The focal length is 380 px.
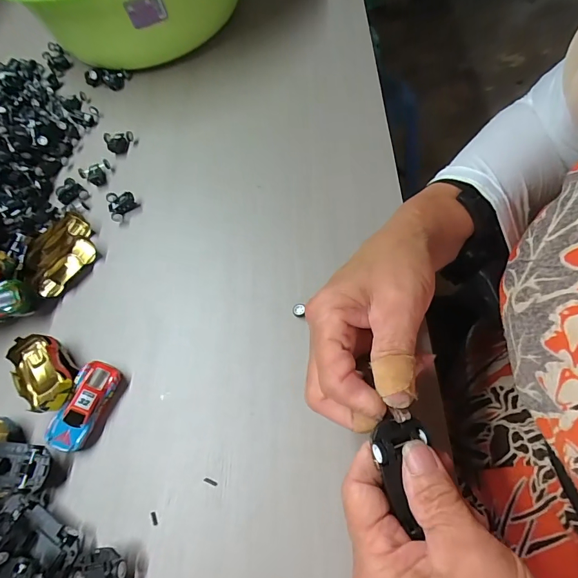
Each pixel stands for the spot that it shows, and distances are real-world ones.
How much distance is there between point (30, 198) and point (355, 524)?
0.420m

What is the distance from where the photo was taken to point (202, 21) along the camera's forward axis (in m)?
0.486

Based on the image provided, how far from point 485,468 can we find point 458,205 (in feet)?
0.606

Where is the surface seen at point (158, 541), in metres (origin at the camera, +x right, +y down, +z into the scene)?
(-0.082, 0.159, 0.240)

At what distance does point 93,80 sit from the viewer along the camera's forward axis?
49.0cm

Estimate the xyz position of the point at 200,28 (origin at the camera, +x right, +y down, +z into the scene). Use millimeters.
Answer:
(-114, -335, 491)

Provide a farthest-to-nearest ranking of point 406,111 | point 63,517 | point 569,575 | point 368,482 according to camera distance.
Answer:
point 406,111 > point 63,517 > point 569,575 > point 368,482

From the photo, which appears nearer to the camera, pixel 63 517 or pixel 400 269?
pixel 400 269

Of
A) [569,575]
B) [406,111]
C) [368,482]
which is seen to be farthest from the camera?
[406,111]

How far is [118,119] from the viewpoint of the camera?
18.21 inches

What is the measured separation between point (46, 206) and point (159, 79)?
22.9cm

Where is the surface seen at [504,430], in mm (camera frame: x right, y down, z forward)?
(149, 98, 263)

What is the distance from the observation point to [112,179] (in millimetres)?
410

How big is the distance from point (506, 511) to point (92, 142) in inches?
21.13

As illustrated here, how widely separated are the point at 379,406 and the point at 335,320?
0.049m

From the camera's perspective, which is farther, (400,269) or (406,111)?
(406,111)

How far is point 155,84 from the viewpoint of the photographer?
0.490 meters

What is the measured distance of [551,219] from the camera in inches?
8.54

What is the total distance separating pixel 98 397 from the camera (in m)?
0.276

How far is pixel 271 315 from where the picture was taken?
0.303m

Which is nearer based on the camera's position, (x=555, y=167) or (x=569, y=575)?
(x=569, y=575)

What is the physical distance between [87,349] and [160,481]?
125mm

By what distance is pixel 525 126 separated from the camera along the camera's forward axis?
295mm
